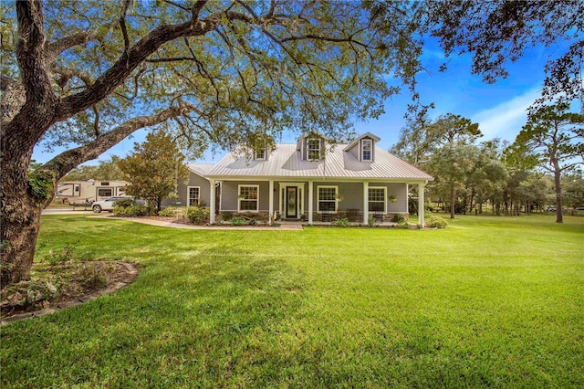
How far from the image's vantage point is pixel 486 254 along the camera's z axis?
7.25 meters

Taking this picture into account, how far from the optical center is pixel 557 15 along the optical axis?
276cm

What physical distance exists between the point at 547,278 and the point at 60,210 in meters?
31.4

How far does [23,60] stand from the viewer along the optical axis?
3.35m

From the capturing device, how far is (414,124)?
413 centimetres

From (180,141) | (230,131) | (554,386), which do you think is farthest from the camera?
(180,141)

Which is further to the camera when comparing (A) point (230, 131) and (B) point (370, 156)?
(B) point (370, 156)

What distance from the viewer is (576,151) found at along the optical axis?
1373 cm

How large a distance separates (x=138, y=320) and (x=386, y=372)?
9.70 ft

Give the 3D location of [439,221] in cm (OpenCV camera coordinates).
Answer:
(869, 159, 1420)

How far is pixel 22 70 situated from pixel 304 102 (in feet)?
17.6

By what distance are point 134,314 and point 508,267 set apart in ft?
25.8

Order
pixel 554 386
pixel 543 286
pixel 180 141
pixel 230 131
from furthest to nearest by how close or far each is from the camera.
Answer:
pixel 180 141 → pixel 230 131 → pixel 543 286 → pixel 554 386

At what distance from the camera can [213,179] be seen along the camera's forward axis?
1356 cm

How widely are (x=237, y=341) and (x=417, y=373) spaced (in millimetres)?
1846

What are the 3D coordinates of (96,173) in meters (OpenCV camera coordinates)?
(-38.28, -4.19, 47.09)

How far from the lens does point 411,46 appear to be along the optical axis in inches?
162

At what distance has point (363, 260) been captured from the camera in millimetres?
6211

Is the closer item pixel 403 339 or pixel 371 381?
pixel 371 381

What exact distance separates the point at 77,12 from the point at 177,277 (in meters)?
6.35

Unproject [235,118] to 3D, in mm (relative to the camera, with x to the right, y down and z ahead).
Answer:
(-1713, -2326, 7352)

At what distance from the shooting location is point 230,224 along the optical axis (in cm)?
1341

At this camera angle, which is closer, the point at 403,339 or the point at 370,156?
the point at 403,339
